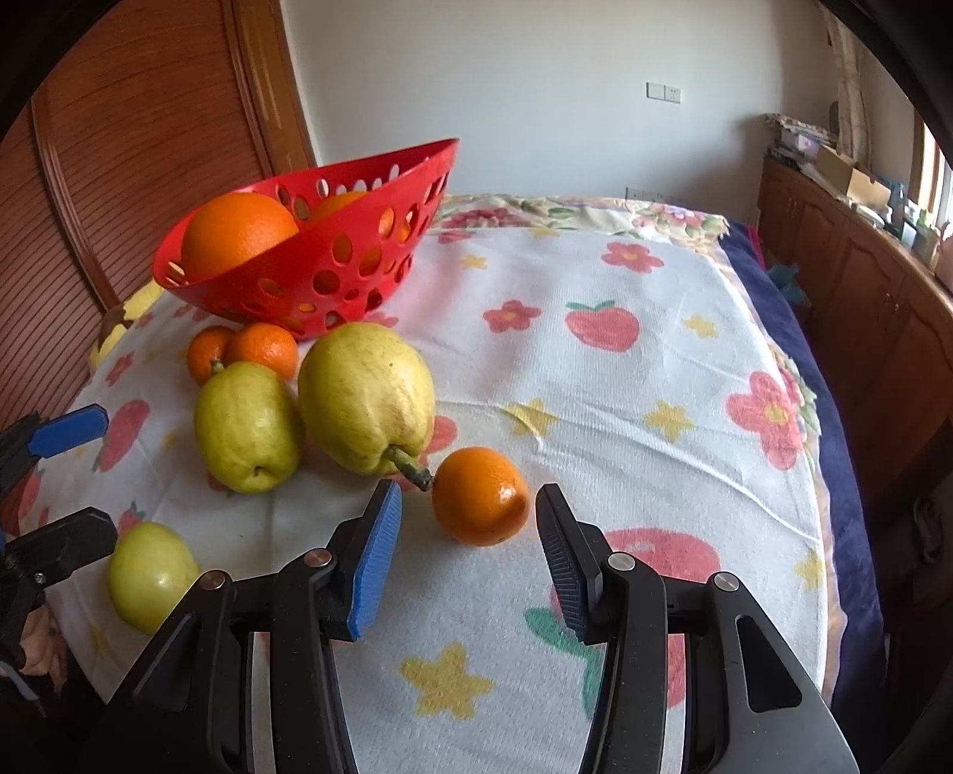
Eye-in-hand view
[request] How far is the red basket from where the picture was taken?
(A) 2 inches (B) 4 inches (C) 7 inches
[reply] (C) 7 inches
[request] What distance is there between the big yellow pear seen at (367, 398) and the red basket seen at (334, 262)?
(A) 2 inches (B) 3 inches (C) 6 inches
[reply] (B) 3 inches
[request] Is the small orange more than 0.9 inches in width?
(A) Yes (B) No
[reply] (A) Yes
